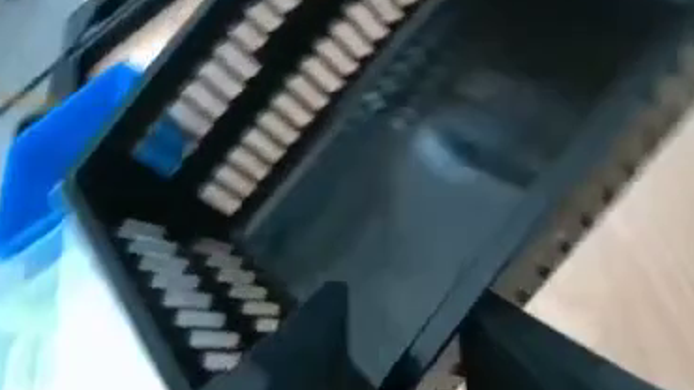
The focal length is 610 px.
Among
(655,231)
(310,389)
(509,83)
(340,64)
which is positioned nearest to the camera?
(310,389)

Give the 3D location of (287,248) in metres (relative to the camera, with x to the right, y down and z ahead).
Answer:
(-0.017, 0.016, 0.180)

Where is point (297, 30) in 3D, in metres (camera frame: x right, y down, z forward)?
(-0.014, -0.047, 0.177)

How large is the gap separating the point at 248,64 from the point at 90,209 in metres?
0.059

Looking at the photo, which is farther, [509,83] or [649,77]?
[509,83]

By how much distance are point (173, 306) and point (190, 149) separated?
5.3 cm

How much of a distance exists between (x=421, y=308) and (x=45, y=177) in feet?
1.534

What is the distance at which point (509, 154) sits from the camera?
0.512 ft

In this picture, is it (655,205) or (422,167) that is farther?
(655,205)

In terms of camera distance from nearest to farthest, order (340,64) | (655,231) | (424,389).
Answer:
(424,389), (340,64), (655,231)

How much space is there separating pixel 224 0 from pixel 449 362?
115 mm

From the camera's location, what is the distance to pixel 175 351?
0.422ft

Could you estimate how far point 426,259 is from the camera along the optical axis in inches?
6.05

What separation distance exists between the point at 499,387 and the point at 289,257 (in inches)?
3.98

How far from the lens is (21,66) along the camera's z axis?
9.890ft

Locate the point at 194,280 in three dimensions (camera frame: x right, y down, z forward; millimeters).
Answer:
(-40, 23, 160)

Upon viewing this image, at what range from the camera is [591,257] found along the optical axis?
0.273 metres

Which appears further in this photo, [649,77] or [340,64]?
[340,64]

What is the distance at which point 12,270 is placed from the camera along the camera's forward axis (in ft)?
1.319

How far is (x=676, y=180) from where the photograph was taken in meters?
0.266

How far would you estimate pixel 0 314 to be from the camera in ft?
1.369

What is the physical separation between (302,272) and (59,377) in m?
0.326

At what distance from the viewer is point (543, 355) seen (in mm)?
75
